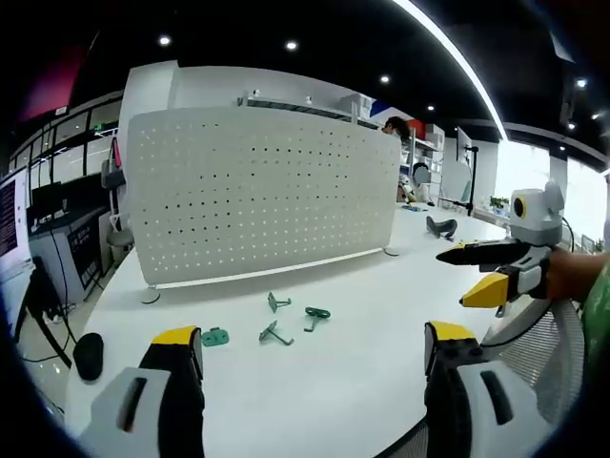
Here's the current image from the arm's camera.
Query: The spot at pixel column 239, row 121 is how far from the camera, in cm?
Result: 33.3
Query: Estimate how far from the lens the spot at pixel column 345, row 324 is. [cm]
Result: 31.7
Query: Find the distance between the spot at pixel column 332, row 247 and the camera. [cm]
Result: 53.9
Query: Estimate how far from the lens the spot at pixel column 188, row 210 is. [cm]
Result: 34.1
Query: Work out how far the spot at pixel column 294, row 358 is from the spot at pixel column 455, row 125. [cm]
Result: 596.3
